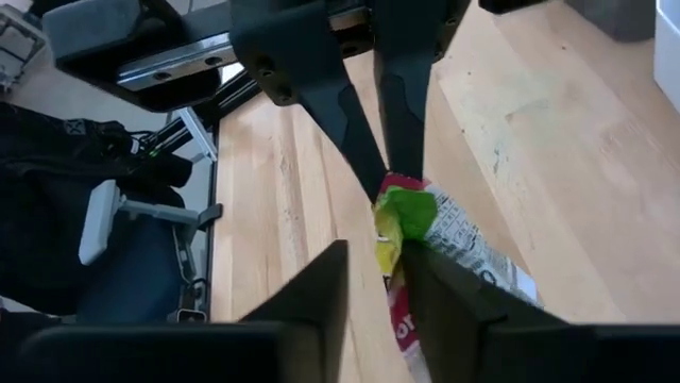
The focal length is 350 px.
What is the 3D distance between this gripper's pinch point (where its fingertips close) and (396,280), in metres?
0.011

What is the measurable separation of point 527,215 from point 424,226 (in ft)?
0.905

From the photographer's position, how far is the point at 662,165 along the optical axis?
0.951 ft

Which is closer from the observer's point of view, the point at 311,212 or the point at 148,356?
the point at 148,356

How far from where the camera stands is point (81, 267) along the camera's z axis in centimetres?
119.7

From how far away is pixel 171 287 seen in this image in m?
1.068

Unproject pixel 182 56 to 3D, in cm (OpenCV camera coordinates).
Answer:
(-5.8, -5.0, 12.4)

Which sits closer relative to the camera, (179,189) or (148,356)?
(148,356)

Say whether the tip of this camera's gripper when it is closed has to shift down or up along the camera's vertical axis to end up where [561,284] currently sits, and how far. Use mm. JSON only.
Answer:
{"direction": "down", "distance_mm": 59}

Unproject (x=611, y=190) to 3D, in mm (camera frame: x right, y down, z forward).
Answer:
(239, -3, 302)

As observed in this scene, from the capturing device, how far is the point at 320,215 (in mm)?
472

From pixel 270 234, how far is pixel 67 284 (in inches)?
45.41

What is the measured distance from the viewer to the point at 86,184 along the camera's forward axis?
1053mm

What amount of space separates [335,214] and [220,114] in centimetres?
40.8

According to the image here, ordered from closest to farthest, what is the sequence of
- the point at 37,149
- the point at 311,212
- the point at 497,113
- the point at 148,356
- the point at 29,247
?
the point at 148,356
the point at 497,113
the point at 311,212
the point at 37,149
the point at 29,247

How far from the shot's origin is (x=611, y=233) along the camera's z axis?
28.9cm

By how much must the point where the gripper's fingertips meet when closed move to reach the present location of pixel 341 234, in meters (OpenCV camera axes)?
(-0.010, 0.032, 0.329)

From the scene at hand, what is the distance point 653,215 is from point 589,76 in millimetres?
158

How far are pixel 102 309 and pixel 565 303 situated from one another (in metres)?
1.379

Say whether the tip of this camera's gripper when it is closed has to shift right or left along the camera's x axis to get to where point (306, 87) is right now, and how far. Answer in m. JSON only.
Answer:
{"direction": "left", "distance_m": 0.022}

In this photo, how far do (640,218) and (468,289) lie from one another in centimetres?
30.7

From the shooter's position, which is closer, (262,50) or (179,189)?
(262,50)

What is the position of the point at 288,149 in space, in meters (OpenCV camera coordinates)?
(-0.086, -0.074, 0.565)

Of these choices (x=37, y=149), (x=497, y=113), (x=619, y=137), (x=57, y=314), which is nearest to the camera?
(x=619, y=137)

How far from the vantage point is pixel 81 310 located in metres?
1.244

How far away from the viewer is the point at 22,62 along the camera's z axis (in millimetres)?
4309

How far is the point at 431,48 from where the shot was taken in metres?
0.105
